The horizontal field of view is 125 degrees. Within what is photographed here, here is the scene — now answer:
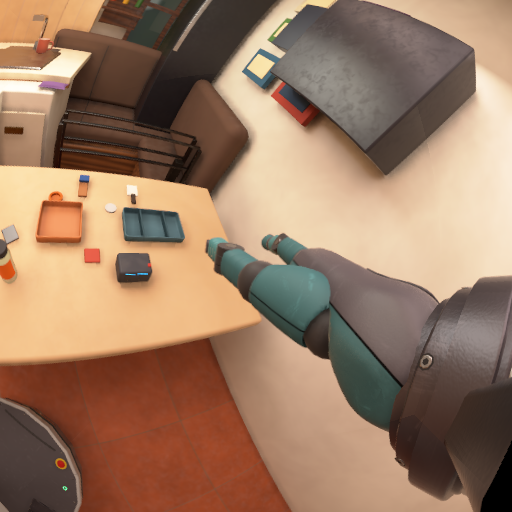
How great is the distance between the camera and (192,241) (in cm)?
86.0

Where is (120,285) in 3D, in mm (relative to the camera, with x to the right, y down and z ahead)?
(-387, 84, 590)

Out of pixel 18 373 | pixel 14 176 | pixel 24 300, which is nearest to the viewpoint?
pixel 24 300

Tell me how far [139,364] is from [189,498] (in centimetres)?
83.1

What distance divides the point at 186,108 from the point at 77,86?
38.79 inches

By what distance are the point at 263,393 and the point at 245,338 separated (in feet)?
1.056

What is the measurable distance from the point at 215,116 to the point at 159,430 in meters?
1.751

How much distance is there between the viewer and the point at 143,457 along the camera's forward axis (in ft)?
2.538

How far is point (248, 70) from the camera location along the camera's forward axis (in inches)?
43.16

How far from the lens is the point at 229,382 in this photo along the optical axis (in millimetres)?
1313

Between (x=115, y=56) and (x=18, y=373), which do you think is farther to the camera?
(x=115, y=56)

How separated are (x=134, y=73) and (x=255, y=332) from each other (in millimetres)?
2090

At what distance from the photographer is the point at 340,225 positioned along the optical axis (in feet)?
2.686

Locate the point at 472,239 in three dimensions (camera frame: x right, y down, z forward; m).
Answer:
(0.638, -0.049, 0.481)

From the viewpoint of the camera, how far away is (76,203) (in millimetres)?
594

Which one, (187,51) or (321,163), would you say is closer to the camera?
(321,163)

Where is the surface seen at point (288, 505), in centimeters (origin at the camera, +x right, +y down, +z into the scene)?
(21.9, 167.8, 91.9)

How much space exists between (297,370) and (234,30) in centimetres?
213.1

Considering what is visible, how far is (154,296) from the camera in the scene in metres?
0.641

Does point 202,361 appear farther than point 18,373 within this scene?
Yes

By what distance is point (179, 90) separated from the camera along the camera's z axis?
4.587 feet

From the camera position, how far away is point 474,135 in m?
0.433

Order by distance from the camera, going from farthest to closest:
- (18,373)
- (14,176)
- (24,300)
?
(18,373)
(14,176)
(24,300)
